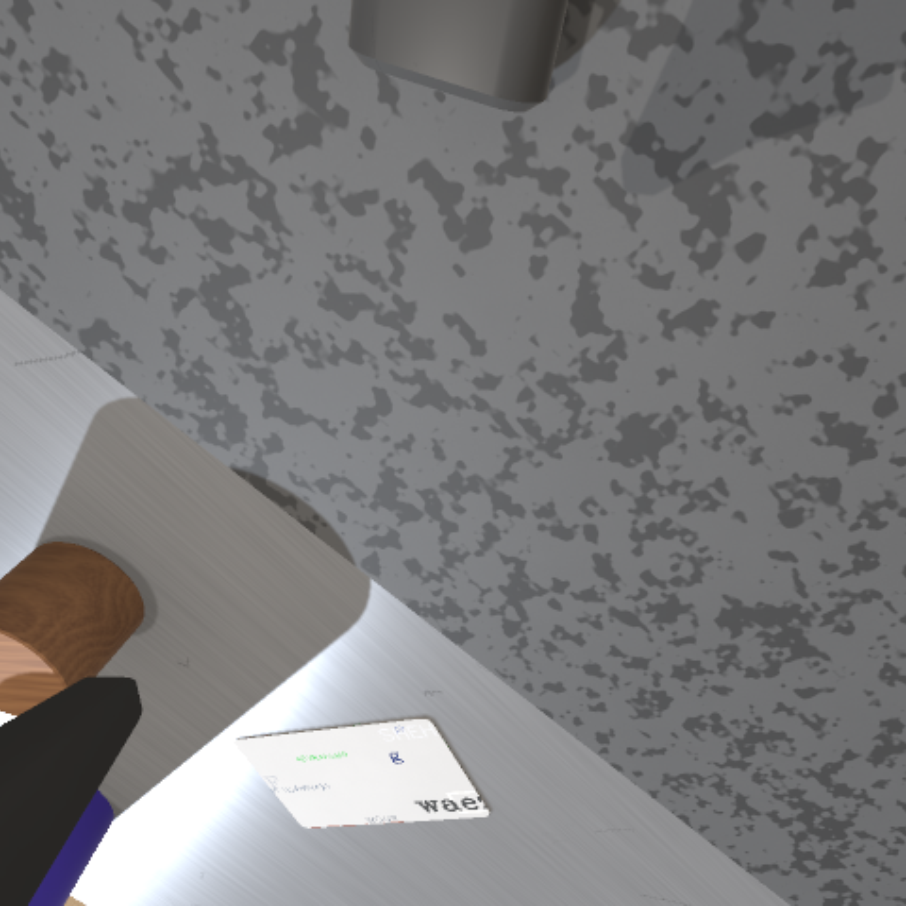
* **side offset from the jaws to the card (cm; count right as positive):** -7.4
* **wrist-cam vertical offset from the tool axis to the card (cm; count up as positive):** -15.8
* **pixel (270, 33) along-axis offset from the gripper tips (cm):** 10.5
* **left/right shift for the cylinder (cm; positive means right):** -15.2
* **TCP to the card along tool axis (cm):** 15.8
